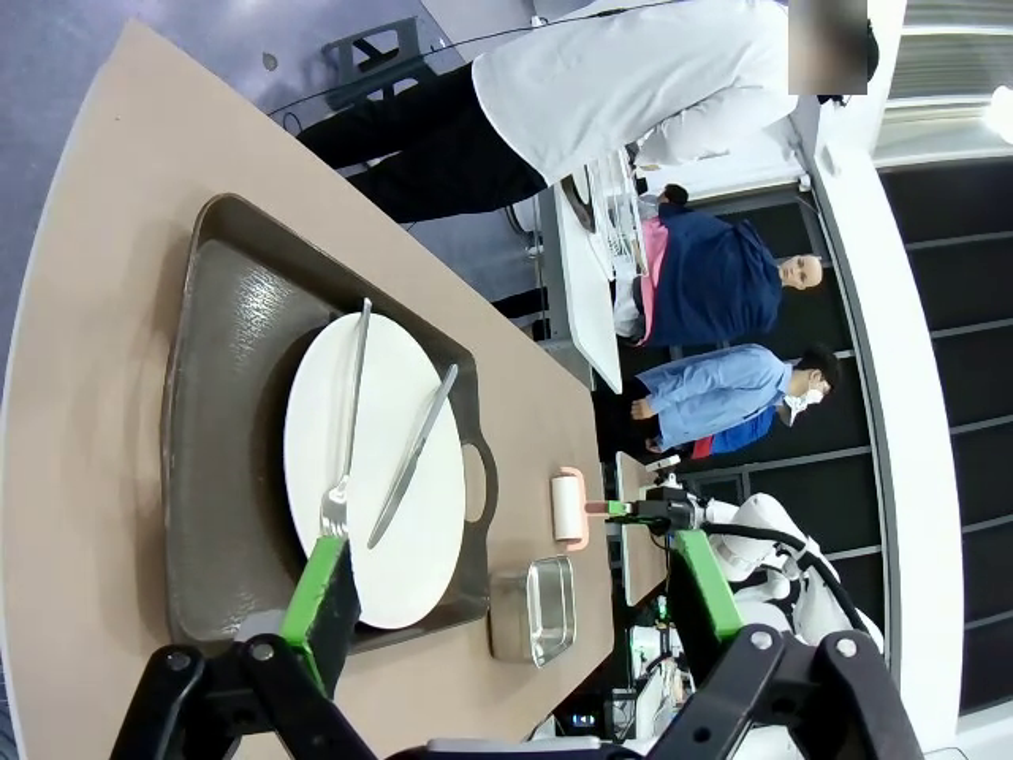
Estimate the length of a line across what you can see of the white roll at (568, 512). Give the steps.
Physical span ~ 10.3 cm
Opposite edges: (566, 475), (570, 538)
Apparent span = sqrt((570 - 566)**2 + (538 - 475)**2) = 63 px
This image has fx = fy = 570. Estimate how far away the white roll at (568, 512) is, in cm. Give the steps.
Distance = focal length * physical span / apparent span = 570 * 10.3 / 63 = 93.2 cm
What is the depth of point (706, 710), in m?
0.08
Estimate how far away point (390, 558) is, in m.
0.45
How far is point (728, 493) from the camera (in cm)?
414.9
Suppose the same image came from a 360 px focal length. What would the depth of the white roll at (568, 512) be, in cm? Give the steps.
Distance = focal length * physical span / apparent span = 360 * 10.3 / 63 = 58.9 cm
